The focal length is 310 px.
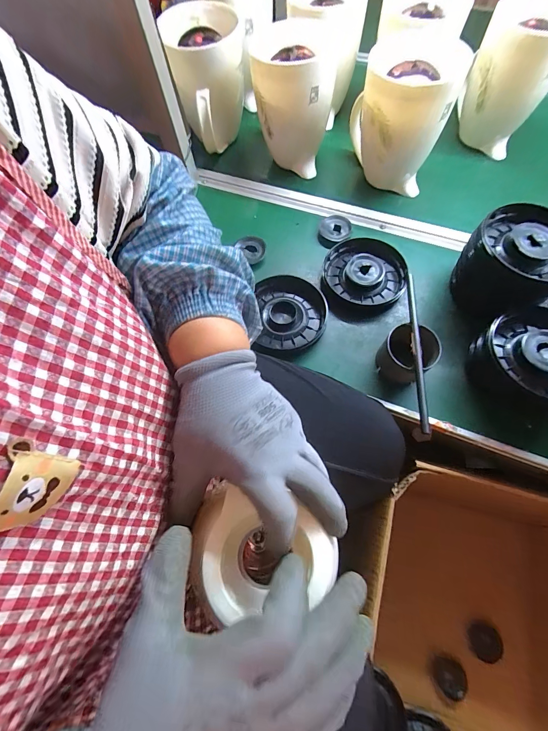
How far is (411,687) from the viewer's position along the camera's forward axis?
24.77 inches

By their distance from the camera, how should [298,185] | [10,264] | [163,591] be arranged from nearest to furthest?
[10,264], [163,591], [298,185]

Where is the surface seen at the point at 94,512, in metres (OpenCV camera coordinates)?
(-0.106, 0.087, 0.185)

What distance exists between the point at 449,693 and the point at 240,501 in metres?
0.754

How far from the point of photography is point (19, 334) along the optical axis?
0.510 feet

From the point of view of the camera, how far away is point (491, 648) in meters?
0.638

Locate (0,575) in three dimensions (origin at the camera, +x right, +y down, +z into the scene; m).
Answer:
(-0.125, 0.096, 0.143)

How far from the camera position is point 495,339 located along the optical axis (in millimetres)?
443

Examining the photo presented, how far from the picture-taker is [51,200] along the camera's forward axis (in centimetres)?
18.2

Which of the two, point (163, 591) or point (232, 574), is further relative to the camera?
point (232, 574)

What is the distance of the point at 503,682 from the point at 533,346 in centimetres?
66.9

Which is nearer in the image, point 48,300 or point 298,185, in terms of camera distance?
point 48,300

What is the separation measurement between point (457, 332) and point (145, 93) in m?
0.664

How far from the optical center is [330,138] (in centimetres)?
64.8

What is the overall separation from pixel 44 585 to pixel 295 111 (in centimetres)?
66.9

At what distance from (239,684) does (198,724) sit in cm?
2.4

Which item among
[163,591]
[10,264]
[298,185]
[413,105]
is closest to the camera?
[10,264]

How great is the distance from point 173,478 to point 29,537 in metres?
0.091

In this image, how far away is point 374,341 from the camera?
1.641 feet

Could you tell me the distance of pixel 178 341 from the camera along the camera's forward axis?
9.47 inches

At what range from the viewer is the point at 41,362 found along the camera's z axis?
0.534 ft

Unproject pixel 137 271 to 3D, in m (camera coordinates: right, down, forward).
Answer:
(-0.100, -0.069, 0.228)
